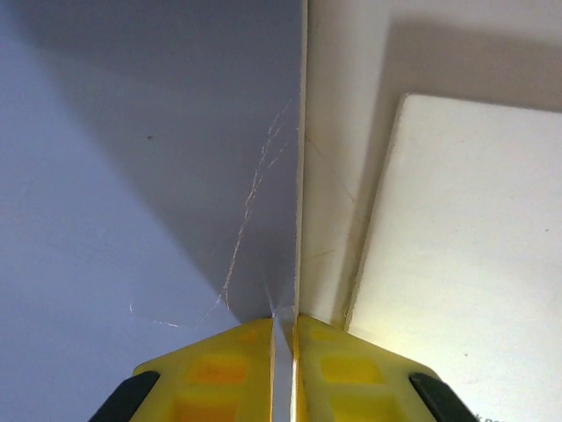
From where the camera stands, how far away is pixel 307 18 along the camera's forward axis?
0.207 feet

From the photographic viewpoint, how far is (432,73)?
6.4 cm

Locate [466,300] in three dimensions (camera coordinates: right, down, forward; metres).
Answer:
(0.042, 0.020, 0.077)

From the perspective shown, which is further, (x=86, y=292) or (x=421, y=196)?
(x=86, y=292)

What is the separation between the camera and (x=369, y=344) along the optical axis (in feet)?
0.245

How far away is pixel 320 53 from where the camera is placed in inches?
2.56

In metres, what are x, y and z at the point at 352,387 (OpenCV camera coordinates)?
(0.013, 0.031, 0.060)

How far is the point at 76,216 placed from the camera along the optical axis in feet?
0.288

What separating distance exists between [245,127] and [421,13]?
0.126 feet

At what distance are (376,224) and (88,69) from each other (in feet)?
0.232

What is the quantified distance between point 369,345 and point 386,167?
38 mm

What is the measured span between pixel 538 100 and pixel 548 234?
0.026m

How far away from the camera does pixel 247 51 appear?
0.066 m

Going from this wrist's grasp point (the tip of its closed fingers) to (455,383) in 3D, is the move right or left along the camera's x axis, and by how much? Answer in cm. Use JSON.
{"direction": "right", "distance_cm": 4.2}

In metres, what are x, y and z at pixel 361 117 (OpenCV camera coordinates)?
(0.016, -0.019, 0.069)

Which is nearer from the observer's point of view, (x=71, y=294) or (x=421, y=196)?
(x=421, y=196)

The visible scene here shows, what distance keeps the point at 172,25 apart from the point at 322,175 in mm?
42

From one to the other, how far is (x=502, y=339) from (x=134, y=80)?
100 millimetres

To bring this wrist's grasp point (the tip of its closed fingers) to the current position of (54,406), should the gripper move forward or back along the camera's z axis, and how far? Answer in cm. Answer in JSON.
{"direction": "forward", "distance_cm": 2.5}

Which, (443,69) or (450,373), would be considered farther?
(450,373)

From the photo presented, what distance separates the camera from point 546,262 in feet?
0.231

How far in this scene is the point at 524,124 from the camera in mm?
63

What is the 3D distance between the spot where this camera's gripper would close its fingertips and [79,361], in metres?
0.067

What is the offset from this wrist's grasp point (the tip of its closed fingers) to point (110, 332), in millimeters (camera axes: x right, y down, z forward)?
(-51, 2, 6)

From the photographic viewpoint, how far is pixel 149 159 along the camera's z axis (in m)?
0.078
